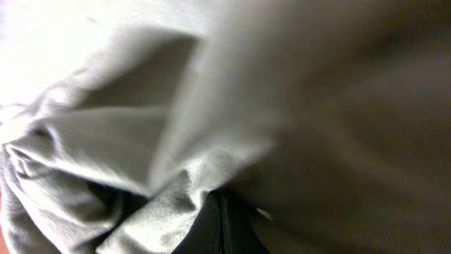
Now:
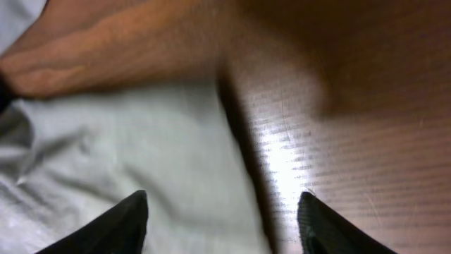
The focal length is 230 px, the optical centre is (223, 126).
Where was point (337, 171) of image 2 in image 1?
out of view
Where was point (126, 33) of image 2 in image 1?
out of view
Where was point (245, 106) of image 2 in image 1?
out of view
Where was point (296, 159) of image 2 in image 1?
out of view
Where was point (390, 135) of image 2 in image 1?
out of view
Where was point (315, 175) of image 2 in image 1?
out of view
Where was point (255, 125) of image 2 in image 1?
out of view
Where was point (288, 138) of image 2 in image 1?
out of view
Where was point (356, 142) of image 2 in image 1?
out of view
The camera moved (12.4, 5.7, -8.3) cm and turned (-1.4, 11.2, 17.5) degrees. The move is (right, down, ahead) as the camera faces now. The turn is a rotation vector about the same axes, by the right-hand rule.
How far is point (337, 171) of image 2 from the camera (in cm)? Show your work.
In image 1: out of view, so can't triangulate
Depth by eye ≈ 13.1 cm
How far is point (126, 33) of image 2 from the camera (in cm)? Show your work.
In image 1: out of view, so can't triangulate
Depth by eye ≈ 13.9 cm
